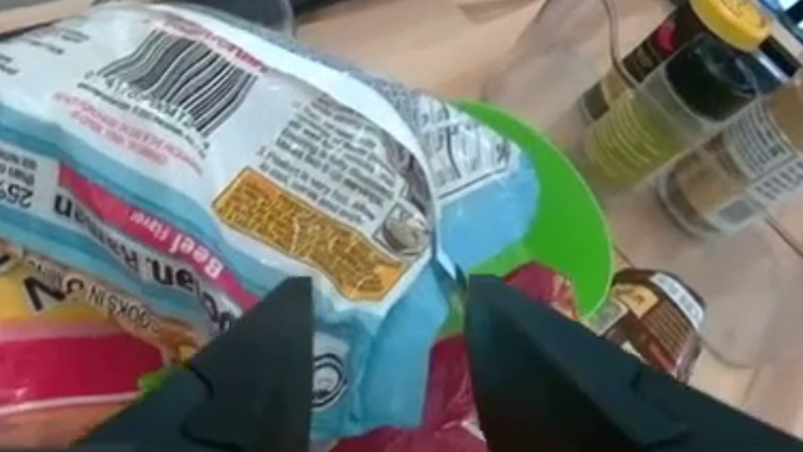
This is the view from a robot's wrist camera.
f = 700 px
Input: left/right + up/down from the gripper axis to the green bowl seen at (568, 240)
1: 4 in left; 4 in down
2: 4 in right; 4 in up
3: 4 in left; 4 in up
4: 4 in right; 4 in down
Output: 4
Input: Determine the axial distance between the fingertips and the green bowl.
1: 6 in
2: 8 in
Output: 2
